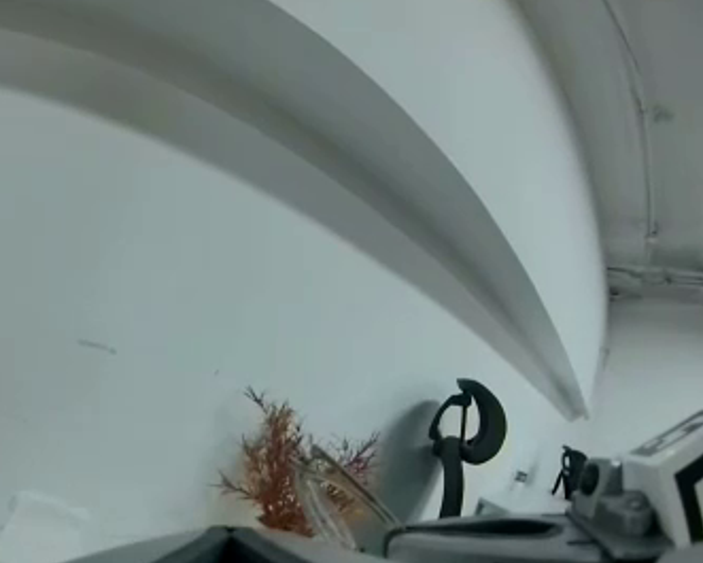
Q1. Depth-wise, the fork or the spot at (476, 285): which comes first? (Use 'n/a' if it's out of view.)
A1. n/a

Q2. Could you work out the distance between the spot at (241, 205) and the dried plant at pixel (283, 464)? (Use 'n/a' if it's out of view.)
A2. 15.2 inches

